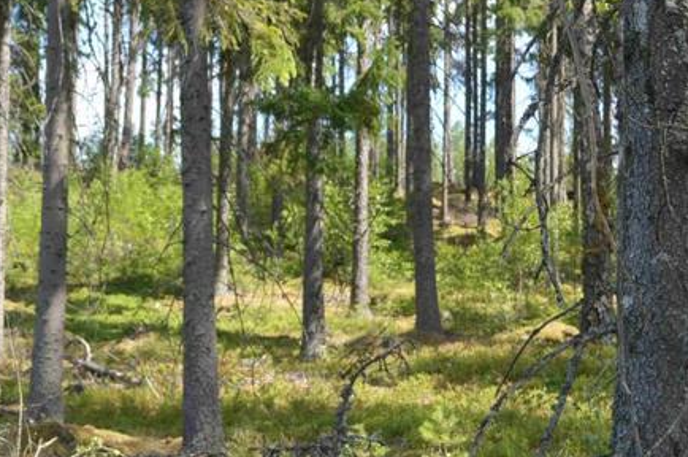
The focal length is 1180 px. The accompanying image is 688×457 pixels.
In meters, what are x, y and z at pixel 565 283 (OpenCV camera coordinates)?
(4.70, 1.16, 26.20)

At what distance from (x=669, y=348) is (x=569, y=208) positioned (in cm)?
2217

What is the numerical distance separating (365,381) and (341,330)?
5.52 meters

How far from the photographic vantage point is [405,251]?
29.0m

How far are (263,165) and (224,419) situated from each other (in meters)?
3.45

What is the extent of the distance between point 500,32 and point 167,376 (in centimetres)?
1731

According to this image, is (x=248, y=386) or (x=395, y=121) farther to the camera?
(x=395, y=121)

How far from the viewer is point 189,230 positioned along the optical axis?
11.6 metres

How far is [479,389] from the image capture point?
16395 mm

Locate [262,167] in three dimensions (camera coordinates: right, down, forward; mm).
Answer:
(-942, -702, 13550)

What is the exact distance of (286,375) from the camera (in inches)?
718

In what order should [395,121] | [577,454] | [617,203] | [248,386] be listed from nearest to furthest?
[617,203] < [577,454] < [248,386] < [395,121]

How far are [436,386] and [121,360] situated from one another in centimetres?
562

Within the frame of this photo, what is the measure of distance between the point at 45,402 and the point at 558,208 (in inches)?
564

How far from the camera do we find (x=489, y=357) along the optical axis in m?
17.9

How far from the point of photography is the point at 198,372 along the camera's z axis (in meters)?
11.8

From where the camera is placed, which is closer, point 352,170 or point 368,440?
point 368,440

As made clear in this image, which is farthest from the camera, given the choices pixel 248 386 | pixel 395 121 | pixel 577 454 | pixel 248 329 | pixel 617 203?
pixel 395 121

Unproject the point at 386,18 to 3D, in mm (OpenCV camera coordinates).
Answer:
(796, -4069, 23001)

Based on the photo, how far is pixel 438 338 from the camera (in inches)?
771

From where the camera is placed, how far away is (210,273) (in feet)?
38.2

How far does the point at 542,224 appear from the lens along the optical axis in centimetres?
369

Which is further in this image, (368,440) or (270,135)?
(270,135)
